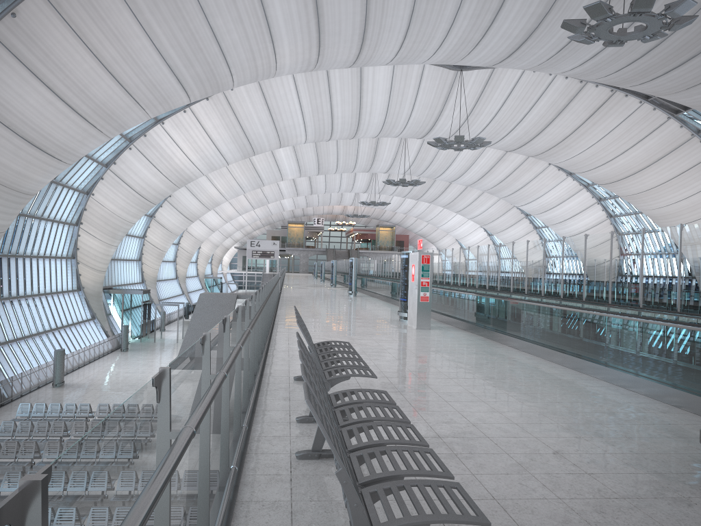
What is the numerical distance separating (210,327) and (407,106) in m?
24.1

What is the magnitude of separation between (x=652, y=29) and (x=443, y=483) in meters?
20.6

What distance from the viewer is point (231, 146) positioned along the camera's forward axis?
140 ft

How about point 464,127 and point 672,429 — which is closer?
point 672,429

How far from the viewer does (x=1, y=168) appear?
24100 millimetres

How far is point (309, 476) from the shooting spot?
13.2ft

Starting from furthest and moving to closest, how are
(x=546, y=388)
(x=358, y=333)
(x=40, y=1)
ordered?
(x=40, y=1) → (x=358, y=333) → (x=546, y=388)

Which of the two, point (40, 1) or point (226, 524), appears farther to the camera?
point (40, 1)

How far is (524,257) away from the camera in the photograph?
15105mm

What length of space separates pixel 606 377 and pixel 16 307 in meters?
32.3

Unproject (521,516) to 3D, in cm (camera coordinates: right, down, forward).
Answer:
(98, 145, 348)

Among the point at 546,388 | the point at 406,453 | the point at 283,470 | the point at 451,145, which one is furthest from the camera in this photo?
the point at 451,145

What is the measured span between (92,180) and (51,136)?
15.3 meters

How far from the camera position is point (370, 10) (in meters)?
24.5

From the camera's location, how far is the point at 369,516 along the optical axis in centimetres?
240

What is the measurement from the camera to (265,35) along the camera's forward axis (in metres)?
24.7

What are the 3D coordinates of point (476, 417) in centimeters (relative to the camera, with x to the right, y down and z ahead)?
(120, 148, 582)

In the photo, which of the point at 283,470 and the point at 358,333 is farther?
the point at 358,333

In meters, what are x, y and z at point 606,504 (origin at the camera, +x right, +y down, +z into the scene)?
(1.57, 1.47, 3.71)

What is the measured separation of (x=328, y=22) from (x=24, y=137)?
506 inches

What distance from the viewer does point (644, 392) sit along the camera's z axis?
23.5ft

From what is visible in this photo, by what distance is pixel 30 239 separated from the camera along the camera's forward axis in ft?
112

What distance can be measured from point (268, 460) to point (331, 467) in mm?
465
